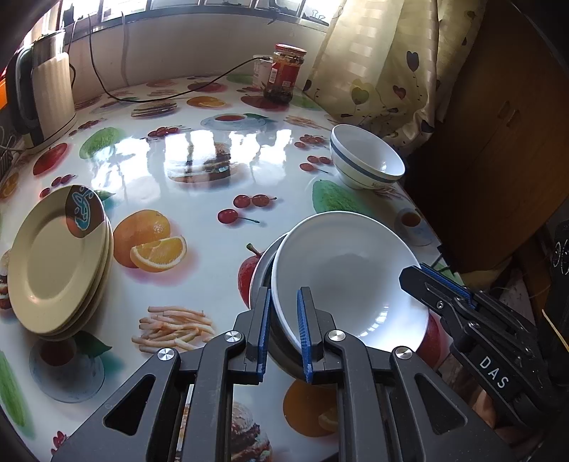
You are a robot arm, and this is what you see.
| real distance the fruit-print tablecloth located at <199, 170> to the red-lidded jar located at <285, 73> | 0.294 metres. |
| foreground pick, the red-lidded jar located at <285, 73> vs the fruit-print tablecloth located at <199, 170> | The fruit-print tablecloth. |
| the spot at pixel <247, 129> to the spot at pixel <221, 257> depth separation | 0.126 metres. |
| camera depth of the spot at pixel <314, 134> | 0.355 metres. |
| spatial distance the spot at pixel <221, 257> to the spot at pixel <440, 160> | 0.983 metres. |
